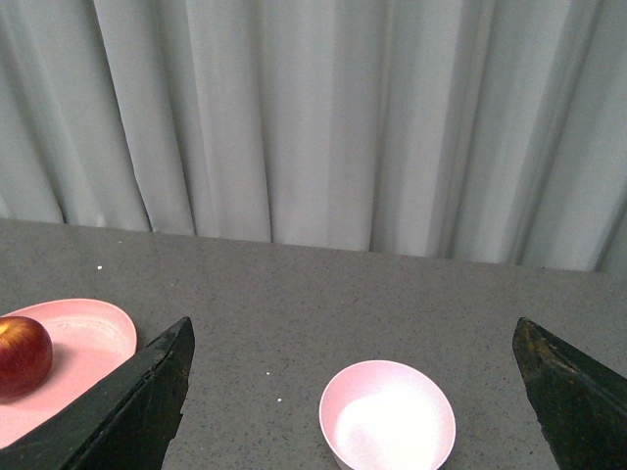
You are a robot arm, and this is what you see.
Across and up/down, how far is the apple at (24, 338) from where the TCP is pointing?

12.4 inches to the left, then 8.9 inches down

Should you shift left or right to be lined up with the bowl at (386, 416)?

Right

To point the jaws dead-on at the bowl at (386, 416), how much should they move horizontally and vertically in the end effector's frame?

2.6 inches to the right, then 11.4 inches down

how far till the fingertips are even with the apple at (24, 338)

8.8 inches

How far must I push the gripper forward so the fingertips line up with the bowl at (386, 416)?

7.1 inches

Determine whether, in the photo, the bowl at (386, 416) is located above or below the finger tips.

Below

